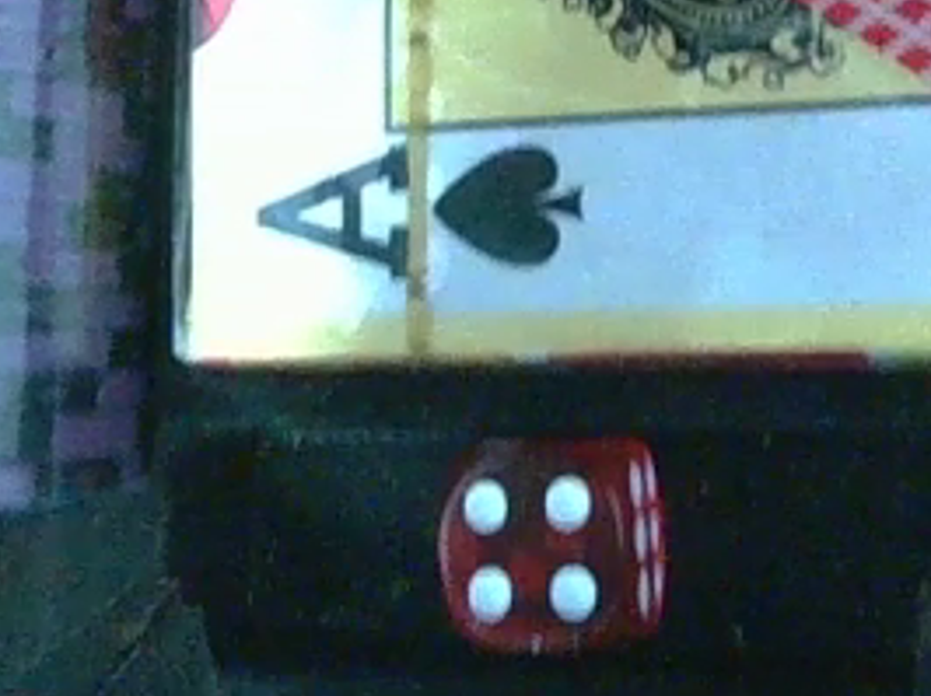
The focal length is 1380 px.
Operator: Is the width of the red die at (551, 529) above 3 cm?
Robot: no
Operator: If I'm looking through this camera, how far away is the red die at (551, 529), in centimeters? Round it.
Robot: The red die at (551, 529) sits about 11 cm away.
